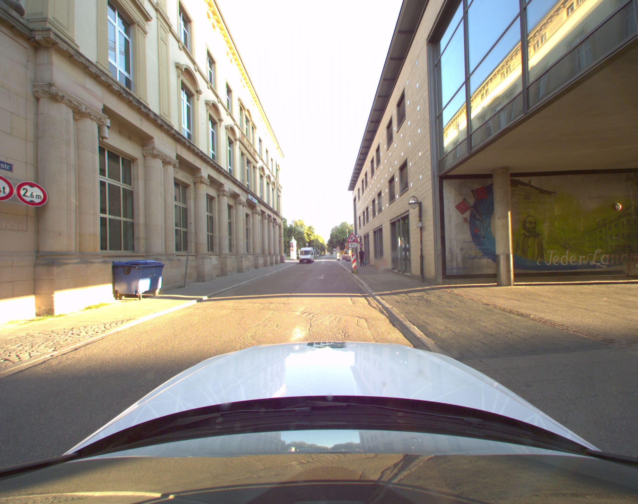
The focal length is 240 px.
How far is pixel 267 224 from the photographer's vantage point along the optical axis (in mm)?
28081

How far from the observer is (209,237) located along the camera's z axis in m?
15.9

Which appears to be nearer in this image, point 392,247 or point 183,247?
point 183,247

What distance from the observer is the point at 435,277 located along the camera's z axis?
30.6ft

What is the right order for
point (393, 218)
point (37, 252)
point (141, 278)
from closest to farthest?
point (37, 252), point (141, 278), point (393, 218)

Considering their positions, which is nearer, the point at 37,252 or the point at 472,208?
the point at 37,252

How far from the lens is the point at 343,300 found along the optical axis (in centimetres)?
783

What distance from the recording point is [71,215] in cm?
661

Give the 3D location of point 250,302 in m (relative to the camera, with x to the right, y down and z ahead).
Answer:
(-2.42, 1.68, 7.90)

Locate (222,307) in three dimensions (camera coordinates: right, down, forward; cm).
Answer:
(-312, 172, 735)

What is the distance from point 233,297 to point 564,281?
12.6 metres

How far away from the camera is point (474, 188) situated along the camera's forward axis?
365 inches

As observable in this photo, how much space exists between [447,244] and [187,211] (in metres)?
13.2

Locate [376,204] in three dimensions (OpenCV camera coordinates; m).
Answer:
(4.43, -3.78, 19.81)

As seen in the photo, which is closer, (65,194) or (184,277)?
(65,194)

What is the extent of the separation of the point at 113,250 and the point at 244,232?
11.9m

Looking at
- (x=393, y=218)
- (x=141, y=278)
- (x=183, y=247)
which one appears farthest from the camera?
(x=393, y=218)

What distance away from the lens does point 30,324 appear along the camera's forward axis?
18.2 feet

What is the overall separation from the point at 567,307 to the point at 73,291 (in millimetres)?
12294

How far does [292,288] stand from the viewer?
10.4 m

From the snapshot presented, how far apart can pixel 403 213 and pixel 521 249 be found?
544cm

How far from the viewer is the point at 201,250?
13.7 meters

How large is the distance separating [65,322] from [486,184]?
44.5 ft
